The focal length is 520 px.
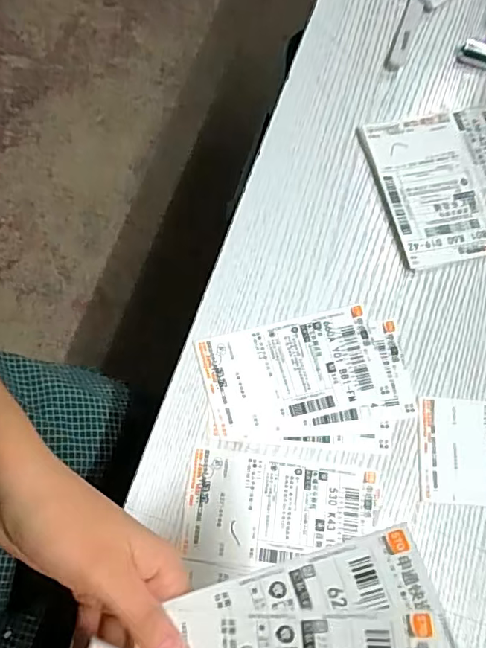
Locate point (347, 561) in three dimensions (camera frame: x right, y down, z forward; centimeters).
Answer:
(4.3, 9.6, 20.3)

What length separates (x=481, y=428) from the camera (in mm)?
383

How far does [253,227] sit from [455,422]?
0.21m

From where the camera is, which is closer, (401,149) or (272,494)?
(272,494)

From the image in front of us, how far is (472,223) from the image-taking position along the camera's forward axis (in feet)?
1.47

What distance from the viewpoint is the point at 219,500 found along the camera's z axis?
1.113 ft

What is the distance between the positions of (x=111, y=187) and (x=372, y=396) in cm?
98.3

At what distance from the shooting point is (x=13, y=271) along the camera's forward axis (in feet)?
3.64

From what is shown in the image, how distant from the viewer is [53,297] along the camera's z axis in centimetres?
109.5

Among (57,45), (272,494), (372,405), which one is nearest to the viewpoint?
(272,494)

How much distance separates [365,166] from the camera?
0.47m

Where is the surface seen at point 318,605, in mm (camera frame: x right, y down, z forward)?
(31, 114, 199)

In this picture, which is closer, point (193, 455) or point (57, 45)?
point (193, 455)

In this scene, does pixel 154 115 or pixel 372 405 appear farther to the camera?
pixel 154 115

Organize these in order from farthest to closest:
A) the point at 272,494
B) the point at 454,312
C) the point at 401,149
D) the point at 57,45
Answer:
the point at 57,45, the point at 401,149, the point at 454,312, the point at 272,494

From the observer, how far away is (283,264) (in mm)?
419

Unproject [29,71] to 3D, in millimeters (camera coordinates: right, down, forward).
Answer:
(-507, -580, 1311)

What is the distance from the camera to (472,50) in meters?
0.52

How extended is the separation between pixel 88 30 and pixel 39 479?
4.621ft

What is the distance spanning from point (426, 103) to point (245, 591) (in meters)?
0.44

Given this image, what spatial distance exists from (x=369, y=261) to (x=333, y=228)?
0.129 feet

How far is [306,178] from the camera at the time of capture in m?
0.45

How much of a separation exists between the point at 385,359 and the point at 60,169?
1034 millimetres
